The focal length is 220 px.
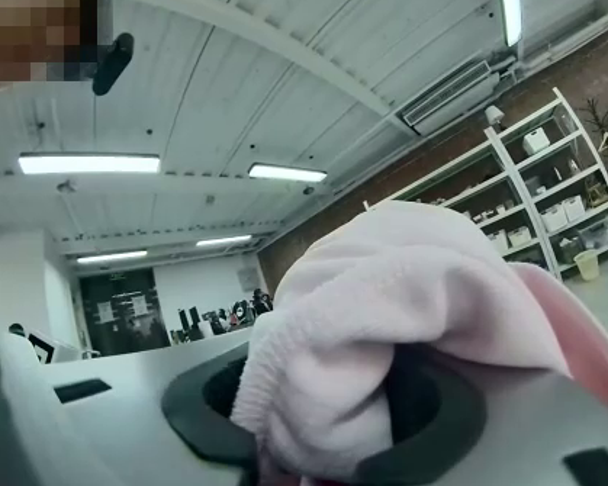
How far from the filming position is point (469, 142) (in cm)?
275.7

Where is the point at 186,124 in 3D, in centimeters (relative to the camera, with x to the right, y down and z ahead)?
(-130.0, -125.2, 204.4)

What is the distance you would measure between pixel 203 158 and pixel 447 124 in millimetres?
3877

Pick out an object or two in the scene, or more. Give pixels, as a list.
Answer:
- pink cloth (392,306)

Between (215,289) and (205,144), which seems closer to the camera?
(205,144)

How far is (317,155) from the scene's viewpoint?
11.850ft

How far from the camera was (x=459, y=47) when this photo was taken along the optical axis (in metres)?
1.708

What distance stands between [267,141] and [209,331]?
2.694 metres

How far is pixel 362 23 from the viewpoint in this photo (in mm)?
1394

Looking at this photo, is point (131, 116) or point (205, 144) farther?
point (205, 144)

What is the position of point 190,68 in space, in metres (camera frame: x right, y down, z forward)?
(-1.015, -1.462, 1.459)

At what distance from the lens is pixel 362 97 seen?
2159 millimetres

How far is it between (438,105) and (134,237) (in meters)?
6.189

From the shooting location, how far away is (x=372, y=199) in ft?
14.307

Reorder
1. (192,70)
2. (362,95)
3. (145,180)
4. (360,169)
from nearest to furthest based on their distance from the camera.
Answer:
(192,70) < (362,95) < (145,180) < (360,169)

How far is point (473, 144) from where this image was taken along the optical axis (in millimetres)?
2713

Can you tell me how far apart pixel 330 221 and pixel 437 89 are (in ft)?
12.001

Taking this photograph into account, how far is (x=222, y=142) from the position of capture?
2557 mm
